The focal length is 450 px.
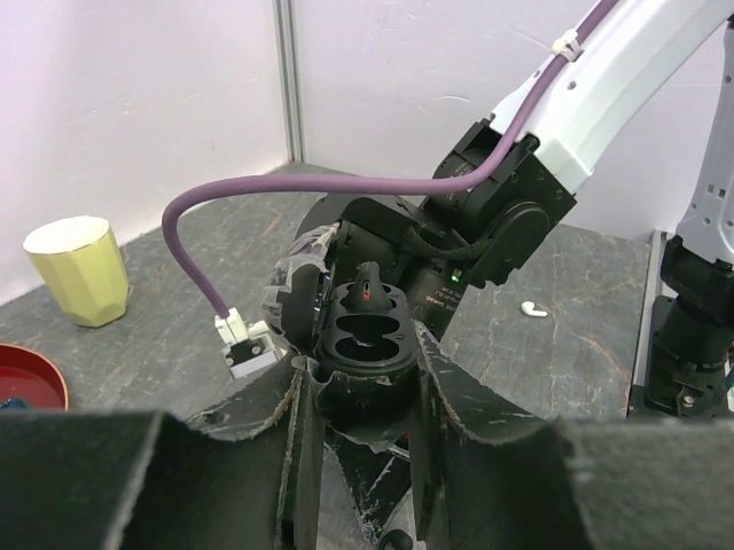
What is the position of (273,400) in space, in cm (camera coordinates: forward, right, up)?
(8.6, -1.9, -2.4)

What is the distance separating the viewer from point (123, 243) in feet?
2.35

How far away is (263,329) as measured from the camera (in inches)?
11.75

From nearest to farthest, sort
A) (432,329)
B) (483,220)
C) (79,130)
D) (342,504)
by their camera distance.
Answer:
(483,220)
(432,329)
(342,504)
(79,130)

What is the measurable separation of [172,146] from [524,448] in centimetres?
82.7

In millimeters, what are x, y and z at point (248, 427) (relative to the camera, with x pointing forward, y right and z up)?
(69, -19, -23)

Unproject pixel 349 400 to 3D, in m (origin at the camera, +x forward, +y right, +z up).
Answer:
(0.097, -0.005, -0.027)

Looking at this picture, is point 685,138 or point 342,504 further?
point 685,138

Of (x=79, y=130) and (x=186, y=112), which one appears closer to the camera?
(x=79, y=130)

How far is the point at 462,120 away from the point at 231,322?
0.65 m

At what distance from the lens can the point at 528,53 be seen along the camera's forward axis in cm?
69.4

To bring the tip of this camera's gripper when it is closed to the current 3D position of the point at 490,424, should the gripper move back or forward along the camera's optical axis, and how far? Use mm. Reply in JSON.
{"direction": "back", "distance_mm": 79}

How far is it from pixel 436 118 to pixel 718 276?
55.0 centimetres

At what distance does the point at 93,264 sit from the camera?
48.0 cm

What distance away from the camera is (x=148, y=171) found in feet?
2.38

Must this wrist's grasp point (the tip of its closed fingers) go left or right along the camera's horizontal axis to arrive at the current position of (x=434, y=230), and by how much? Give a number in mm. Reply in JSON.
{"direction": "right", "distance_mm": 39}

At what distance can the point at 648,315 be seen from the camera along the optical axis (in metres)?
0.55

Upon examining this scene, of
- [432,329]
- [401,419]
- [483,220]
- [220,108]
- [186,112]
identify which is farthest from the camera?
[220,108]

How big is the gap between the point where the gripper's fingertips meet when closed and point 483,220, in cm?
14.5

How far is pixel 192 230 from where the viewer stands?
723 mm

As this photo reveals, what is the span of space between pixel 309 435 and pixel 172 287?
0.57m

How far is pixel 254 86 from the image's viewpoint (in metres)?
0.87

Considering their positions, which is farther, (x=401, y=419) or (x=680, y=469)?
(x=401, y=419)

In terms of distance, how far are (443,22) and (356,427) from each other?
78.8 centimetres

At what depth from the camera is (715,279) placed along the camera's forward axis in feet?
1.30

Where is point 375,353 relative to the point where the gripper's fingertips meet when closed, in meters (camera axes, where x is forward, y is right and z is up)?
(-0.041, 0.002, 0.000)

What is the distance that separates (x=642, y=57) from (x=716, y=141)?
15.3cm
